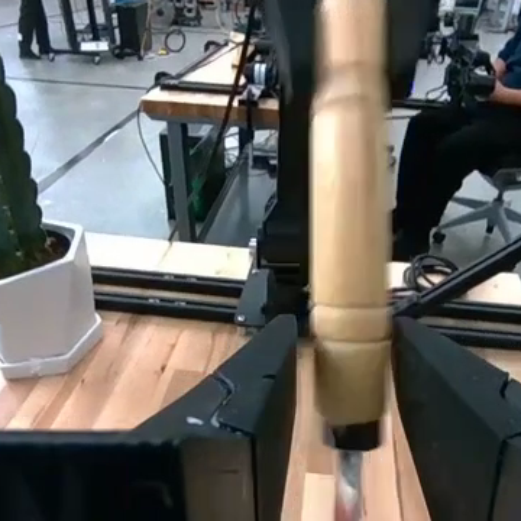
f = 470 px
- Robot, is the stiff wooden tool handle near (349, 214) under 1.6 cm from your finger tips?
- No.
